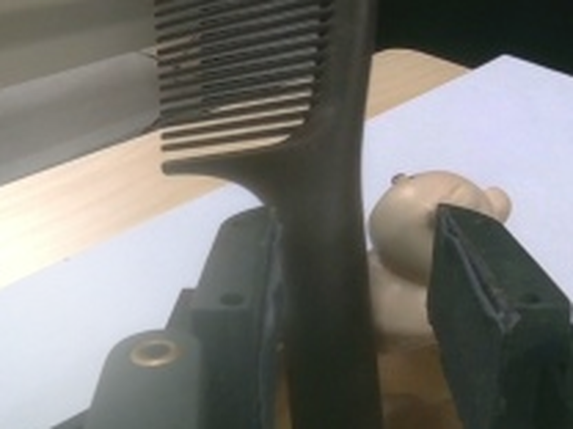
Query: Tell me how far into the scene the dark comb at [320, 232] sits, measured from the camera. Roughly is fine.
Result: about 93 mm
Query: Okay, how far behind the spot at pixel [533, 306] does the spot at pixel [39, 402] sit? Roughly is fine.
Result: about 117 mm
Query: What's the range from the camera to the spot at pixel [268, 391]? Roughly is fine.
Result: about 84 mm
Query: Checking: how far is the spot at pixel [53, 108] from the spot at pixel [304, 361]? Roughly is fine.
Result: about 1839 mm
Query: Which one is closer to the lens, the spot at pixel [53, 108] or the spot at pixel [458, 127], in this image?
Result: the spot at pixel [458, 127]
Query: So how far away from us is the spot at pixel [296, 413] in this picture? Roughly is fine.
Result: about 91 mm
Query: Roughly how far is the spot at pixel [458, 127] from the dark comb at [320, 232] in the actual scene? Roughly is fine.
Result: about 304 mm
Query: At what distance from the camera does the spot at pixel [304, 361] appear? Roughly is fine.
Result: about 92 mm
